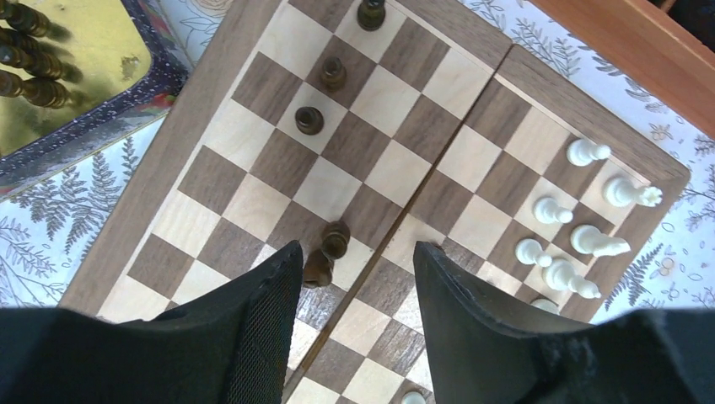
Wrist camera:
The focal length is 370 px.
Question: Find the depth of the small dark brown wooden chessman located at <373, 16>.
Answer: It's about 0.187 m away.

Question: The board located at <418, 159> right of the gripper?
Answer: yes

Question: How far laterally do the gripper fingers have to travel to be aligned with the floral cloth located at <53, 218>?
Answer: I'd say 0.198 m left.

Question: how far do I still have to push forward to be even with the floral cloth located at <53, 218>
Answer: That'd be 0.061 m.

